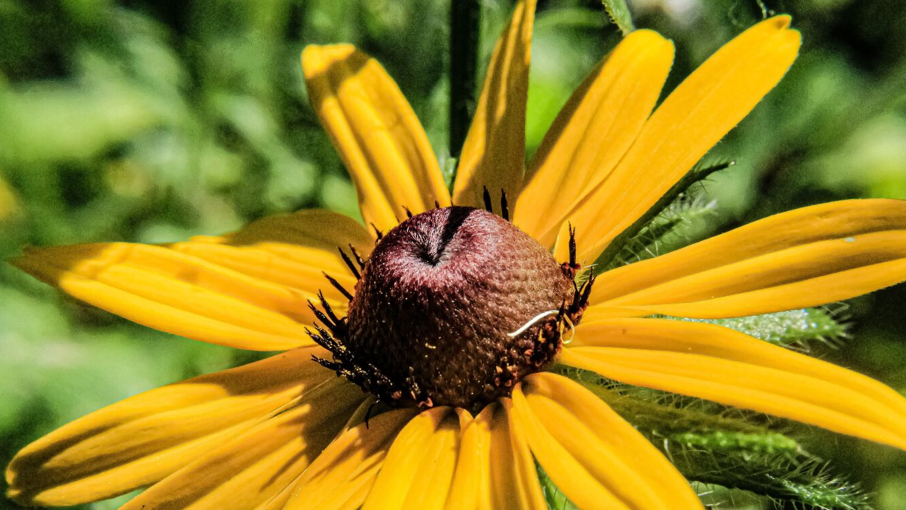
In this picture, how far from the camera is the elongated yellow petal seen at (793, 260)? A rough figure will do. Don't use digits. Answer: eight centimetres
Give me the range from the camera to the green leaf seen at (685, 417). A rough figure will do. Don't use digits. Answer: eight centimetres
How far away from the viewer does the green foliage seen at (775, 477) sit? A rough figure will do. Don't use digits. Answer: eight centimetres
Need depth of pixel (878, 272) from the camera. A rough figure will do. Don't use digits. Answer: eight centimetres
Pixel (261, 376) is how far from the camera? A rough figure will do. Don't use digits. Answer: nine centimetres
